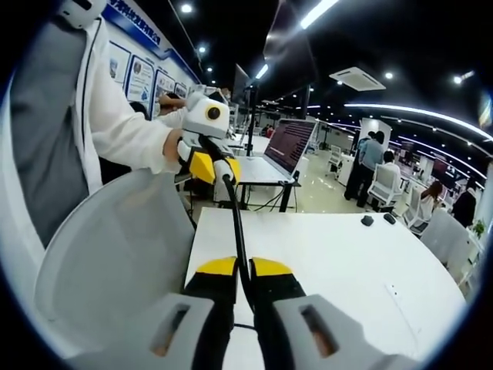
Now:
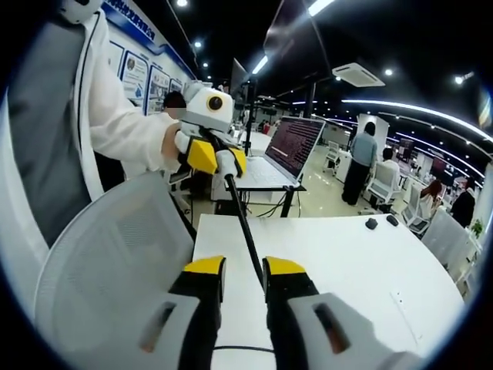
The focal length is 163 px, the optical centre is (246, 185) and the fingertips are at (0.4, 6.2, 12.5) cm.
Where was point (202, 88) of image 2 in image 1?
[202, 98]
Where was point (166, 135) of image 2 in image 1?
[167, 139]
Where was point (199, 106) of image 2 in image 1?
[199, 116]
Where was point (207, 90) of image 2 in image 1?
[206, 101]
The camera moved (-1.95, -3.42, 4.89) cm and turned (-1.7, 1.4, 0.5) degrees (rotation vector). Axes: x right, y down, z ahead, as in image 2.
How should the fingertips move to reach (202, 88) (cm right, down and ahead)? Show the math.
Same point in image 1: (202, 98)
Lens distortion: too large to triangulate
Depth ≈ 21.7 cm
Right of the camera ≈ -7.0 cm
Down from the camera ≈ -15.4 cm
From the fingertips = (right, down, depth) − fingertips = (-7.0, -15.4, 21.7) − (0.4, 6.2, 12.5) = (-7.4, -21.6, 9.2) cm
Would closing now pinch that exact spot? no
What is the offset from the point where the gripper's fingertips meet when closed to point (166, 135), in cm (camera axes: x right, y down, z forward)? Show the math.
Same point in image 1: (167, 139)
Lens distortion: too large to triangulate
Depth ≈ 27.2 cm
Right of the camera ≈ -15.3 cm
Down from the camera ≈ -9.6 cm
From the fingertips = (right, down, depth) − fingertips = (-15.3, -9.6, 27.2) − (0.4, 6.2, 12.5) = (-15.7, -15.8, 14.7) cm
Would closing now pinch that exact spot? no
